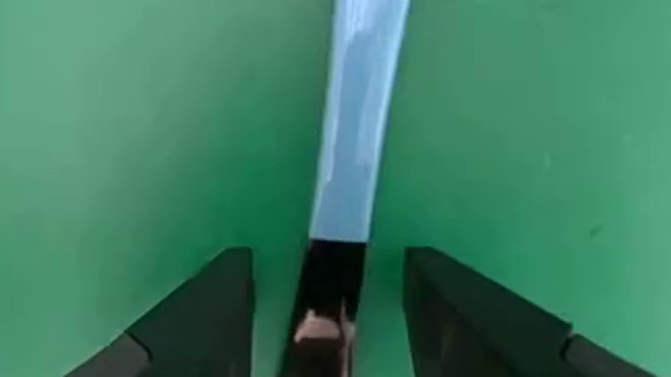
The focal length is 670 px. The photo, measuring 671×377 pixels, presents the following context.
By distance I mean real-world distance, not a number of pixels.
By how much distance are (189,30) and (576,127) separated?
60mm

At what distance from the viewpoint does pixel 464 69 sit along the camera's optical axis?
0.10 m

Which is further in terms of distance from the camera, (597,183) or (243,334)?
(597,183)

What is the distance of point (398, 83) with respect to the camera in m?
0.10

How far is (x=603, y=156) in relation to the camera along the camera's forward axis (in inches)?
4.16

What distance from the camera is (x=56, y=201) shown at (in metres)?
0.10

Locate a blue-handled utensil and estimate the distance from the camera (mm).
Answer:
[377, 11], 99 mm

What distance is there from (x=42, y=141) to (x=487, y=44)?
69 mm

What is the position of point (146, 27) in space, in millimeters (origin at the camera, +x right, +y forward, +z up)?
(-28, 97, 24)

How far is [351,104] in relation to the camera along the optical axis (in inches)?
3.94

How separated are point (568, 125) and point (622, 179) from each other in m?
0.01

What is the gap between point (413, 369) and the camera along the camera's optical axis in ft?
0.35

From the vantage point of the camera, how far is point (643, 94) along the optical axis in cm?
10.5

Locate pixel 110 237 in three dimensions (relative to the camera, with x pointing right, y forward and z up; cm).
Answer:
(-3.4, 10.0, -0.7)

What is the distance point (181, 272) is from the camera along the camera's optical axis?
10.2 cm

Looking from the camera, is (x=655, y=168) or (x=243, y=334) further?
(x=655, y=168)

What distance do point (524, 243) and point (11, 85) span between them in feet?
0.27
